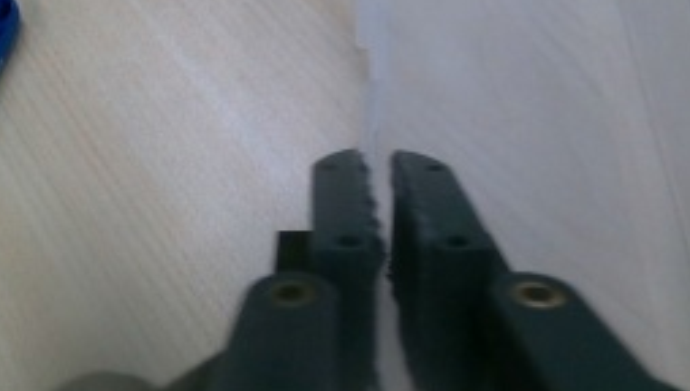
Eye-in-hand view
Operator: In this picture, how far from the camera is point (23,348)?
A) 4.3 in B) 6.3 in
Robot: A)
Operator: In this picture, how far from the camera is point (74,107)?
A) 2.4 in B) 5.0 in C) 1.6 in D) 3.5 in
Robot: B)
Operator: whether point (460,340) is farther from the viewer than point (609,96)
A) Yes B) No
Robot: B)
Operator: need distance point (362,12) to point (609,96)
A) 9.6 in B) 2.4 in C) 4.8 in
Robot: B)
Operator: distance point (243,118) and point (74,107)
A) 0.5 in B) 1.5 in C) 2.4 in D) 0.9 in
Robot: B)
Operator: For this image, determine the depth of point (74,177).
A) 4.8 in B) 8.7 in
Robot: A)
Operator: Point (243,118) is less than 3 in from camera, true?
A) Yes B) No
Robot: B)
